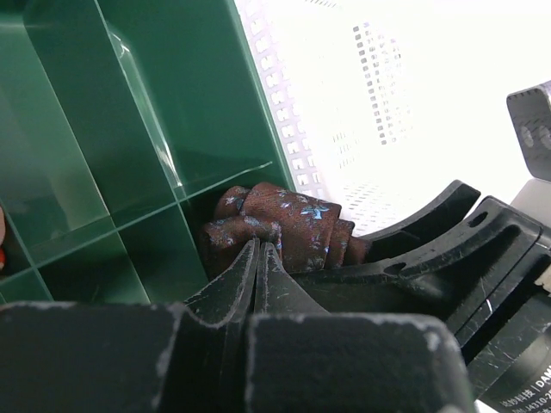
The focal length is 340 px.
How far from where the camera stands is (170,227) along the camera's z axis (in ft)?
0.543

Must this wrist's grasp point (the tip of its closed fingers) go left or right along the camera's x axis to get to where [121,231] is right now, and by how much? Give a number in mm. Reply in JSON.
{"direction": "left", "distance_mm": 79}

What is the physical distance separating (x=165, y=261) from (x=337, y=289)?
93 millimetres

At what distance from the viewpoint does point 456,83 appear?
2.074ft

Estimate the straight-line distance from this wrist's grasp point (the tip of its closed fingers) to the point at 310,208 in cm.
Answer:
3.3

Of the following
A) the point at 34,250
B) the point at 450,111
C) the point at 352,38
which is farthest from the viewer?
the point at 450,111

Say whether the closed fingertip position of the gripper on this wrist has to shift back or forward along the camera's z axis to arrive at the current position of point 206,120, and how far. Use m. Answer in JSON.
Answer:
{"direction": "forward", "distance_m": 0.056}

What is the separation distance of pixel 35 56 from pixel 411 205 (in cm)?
30.2

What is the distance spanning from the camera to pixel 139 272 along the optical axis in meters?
0.196

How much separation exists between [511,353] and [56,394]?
0.132 metres

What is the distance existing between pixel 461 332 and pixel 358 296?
0.037m

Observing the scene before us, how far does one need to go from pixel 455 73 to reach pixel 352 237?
0.616 meters

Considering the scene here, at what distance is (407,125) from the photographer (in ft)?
1.522

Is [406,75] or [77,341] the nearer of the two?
[77,341]

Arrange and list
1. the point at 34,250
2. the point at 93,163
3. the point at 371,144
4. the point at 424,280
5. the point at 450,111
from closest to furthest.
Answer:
the point at 424,280 < the point at 34,250 < the point at 93,163 < the point at 371,144 < the point at 450,111

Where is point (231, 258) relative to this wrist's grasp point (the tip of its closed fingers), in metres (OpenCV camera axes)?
(-0.014, 0.006, 0.010)

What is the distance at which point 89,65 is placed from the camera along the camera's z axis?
153 mm

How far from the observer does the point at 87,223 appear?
0.181m

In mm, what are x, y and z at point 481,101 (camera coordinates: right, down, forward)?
(386, -199, 621)

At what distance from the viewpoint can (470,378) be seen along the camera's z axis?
0.117 metres

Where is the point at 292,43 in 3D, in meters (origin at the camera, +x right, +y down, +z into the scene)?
(0.019, -0.173, 0.350)

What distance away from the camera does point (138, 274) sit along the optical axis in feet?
0.650

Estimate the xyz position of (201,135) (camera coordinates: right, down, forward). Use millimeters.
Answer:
(-46, -46, 212)

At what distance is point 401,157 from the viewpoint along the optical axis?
463mm

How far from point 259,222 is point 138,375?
131 millimetres

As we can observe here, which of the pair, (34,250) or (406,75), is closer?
(34,250)
